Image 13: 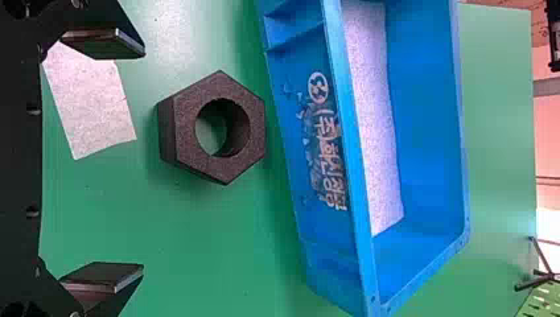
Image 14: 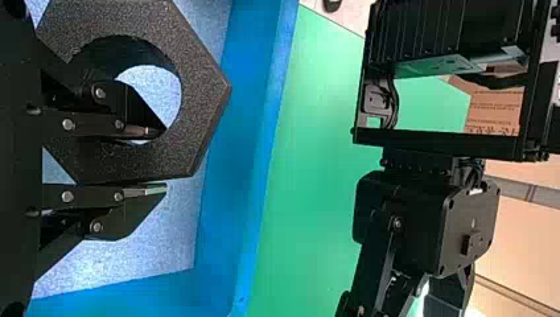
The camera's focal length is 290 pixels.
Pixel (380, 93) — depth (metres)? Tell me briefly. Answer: It's roughly 0.197m from the lens.
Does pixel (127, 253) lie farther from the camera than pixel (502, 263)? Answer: nope
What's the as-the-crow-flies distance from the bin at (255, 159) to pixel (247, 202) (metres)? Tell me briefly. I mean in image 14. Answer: About 0.043m, straight-line.
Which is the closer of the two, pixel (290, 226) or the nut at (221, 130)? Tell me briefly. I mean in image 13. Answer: The nut at (221, 130) sits closer.
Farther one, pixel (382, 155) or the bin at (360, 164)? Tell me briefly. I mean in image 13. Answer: I think pixel (382, 155).
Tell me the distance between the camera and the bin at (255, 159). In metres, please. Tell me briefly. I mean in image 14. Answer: It's about 0.265m away.
